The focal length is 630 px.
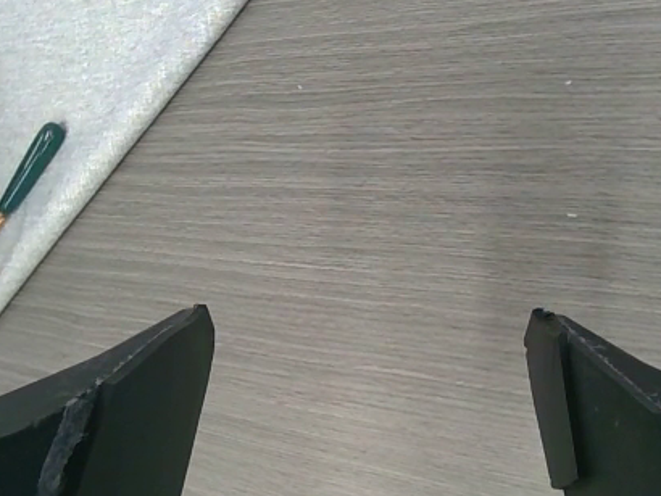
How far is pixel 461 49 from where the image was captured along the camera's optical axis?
32.4cm

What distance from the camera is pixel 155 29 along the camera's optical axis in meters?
0.435

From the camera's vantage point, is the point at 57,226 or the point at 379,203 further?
the point at 57,226

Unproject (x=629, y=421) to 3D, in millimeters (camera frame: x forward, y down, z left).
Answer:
(91, 26, -45)

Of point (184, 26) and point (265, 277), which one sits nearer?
point (265, 277)

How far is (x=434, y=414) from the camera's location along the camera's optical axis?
12.64 inches

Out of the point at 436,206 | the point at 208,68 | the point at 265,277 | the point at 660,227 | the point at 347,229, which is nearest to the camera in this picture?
the point at 660,227

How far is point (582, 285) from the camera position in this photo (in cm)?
28.7

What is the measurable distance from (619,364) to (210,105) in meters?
0.349

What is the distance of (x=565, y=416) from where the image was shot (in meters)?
0.124

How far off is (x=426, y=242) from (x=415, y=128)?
6.2cm

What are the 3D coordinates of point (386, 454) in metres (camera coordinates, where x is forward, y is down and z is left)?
(0.334, 0.110, -0.030)

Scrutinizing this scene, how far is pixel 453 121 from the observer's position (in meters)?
0.325

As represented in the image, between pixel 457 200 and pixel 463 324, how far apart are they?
64 mm

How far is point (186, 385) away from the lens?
0.135m

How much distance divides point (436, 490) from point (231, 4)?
30.8cm

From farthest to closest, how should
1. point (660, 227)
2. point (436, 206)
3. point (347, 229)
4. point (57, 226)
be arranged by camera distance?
point (57, 226)
point (347, 229)
point (436, 206)
point (660, 227)

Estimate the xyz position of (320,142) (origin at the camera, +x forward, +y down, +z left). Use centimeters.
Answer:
(36.6, -6.1, 0.6)

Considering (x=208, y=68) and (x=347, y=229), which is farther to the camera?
(x=208, y=68)

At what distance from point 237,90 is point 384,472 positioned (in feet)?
0.796

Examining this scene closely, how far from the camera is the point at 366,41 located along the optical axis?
1.160ft

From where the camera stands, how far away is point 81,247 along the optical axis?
1.521ft

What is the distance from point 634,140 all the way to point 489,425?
0.153 metres
